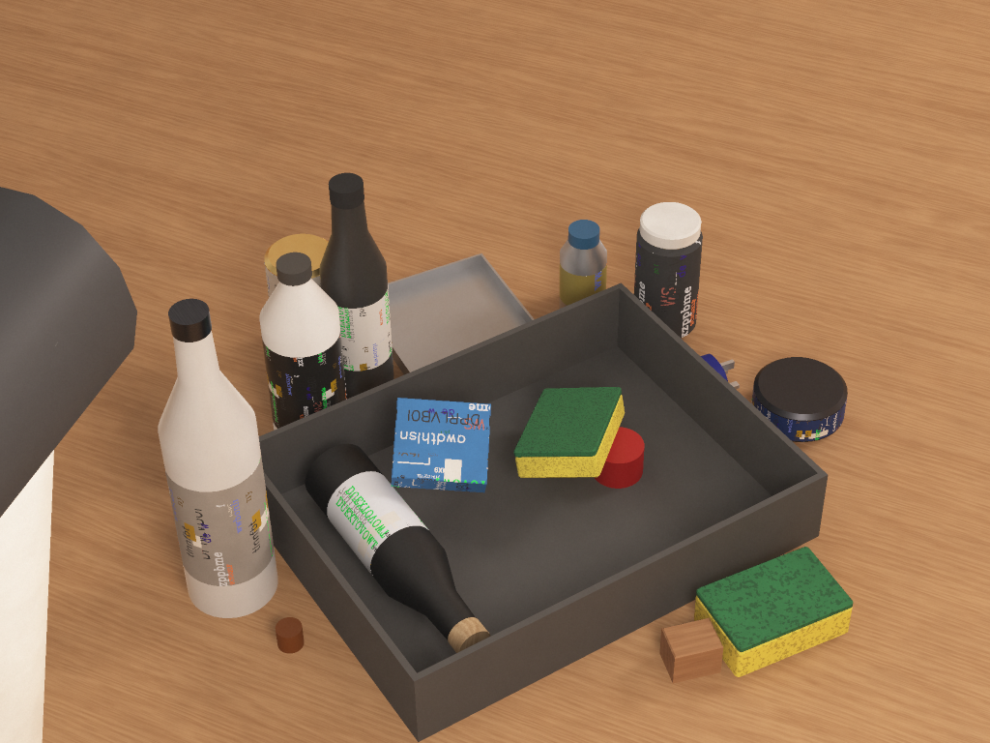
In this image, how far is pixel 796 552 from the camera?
1537mm

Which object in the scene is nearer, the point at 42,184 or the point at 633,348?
the point at 633,348

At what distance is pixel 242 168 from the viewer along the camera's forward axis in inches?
79.18

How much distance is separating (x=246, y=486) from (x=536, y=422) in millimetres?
293

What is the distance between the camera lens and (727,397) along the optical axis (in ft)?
5.371

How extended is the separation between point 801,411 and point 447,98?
2.126 feet

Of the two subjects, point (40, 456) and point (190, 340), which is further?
point (190, 340)

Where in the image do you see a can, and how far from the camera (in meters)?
[800, 398], 1.680 meters

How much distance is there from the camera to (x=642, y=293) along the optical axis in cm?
176.1

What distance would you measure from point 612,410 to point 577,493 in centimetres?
8.0

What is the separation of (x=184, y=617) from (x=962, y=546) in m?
0.662

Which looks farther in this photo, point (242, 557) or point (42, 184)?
point (42, 184)

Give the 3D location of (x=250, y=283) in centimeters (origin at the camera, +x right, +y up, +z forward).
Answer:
(-24.5, 8.8, 186.6)

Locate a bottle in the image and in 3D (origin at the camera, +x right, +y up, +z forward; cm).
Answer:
[582, 263], at (8.3, 10.3, 177.1)

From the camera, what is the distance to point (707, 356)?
172.5 centimetres

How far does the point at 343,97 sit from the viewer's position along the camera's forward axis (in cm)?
211.0

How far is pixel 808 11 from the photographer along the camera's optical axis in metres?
2.232

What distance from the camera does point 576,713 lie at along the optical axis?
146.6 cm

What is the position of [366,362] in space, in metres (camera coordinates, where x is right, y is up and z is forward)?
(-0.117, 0.008, 1.702)
